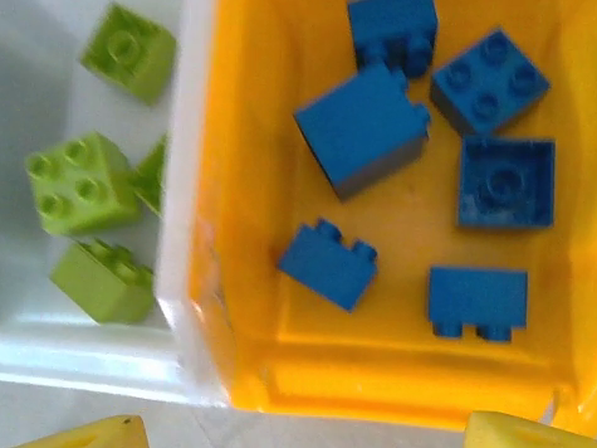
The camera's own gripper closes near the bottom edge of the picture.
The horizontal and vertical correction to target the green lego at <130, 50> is 0.077 m left and 0.056 m up.
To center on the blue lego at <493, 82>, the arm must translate right.
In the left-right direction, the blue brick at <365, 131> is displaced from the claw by 0.023 m right.
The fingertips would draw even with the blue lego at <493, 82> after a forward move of 0.126 m.
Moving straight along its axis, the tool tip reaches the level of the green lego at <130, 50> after 0.171 m.
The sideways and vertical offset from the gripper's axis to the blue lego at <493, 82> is 0.072 m right and 0.049 m up.
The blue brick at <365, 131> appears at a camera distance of 0.178 m.
